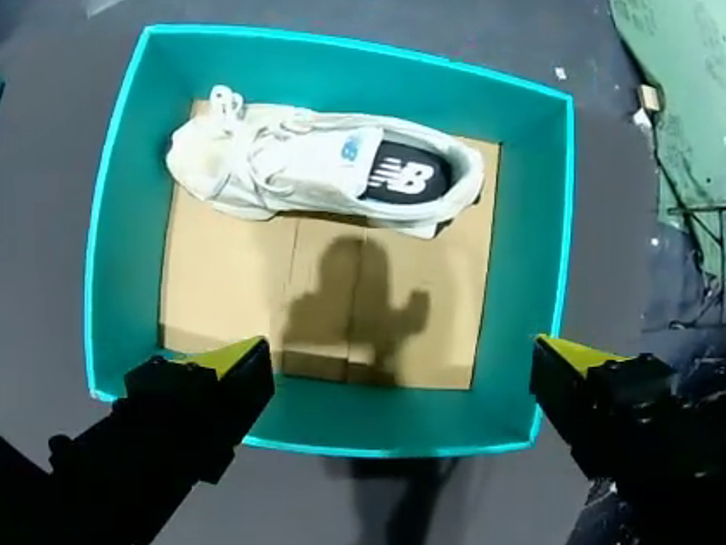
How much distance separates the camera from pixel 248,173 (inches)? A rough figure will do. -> Approx. 11 in.
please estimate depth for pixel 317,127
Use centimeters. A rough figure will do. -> Approx. 27 cm.
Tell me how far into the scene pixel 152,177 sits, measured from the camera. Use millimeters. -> Approx. 298 mm.
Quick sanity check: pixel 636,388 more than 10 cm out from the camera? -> No.
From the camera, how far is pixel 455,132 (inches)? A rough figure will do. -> Approx. 14 in.
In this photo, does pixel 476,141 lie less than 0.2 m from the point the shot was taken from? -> No.
